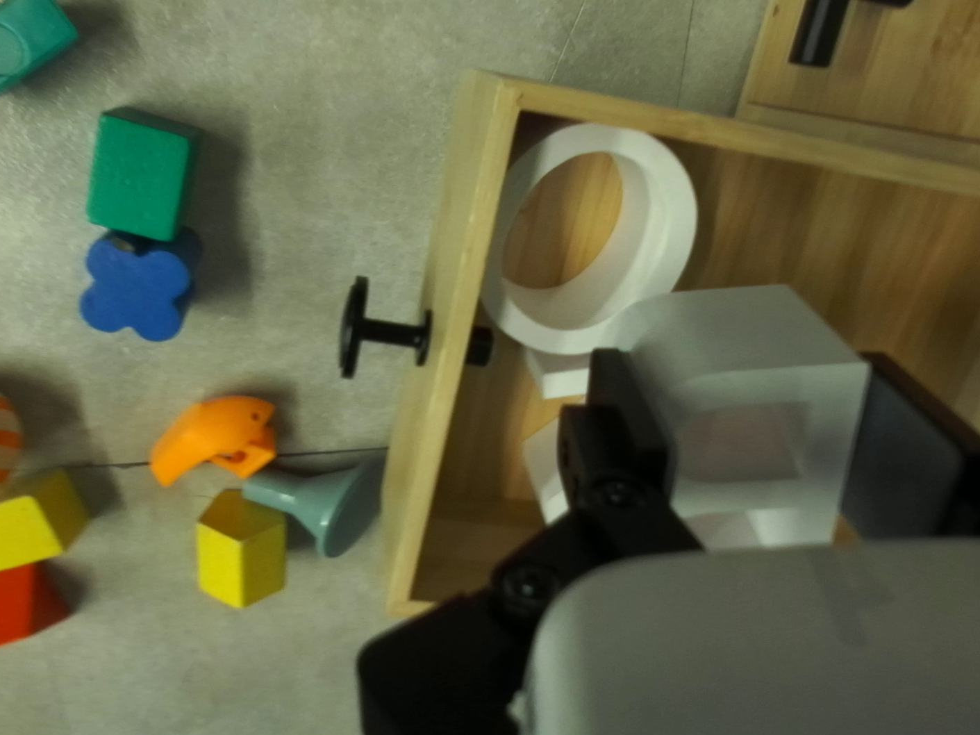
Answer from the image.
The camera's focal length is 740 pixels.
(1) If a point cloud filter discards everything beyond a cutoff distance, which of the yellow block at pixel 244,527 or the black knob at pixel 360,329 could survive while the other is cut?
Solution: The black knob.
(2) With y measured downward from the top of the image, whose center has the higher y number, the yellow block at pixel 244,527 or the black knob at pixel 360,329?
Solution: The yellow block.
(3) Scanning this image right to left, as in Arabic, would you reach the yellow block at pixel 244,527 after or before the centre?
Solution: After.
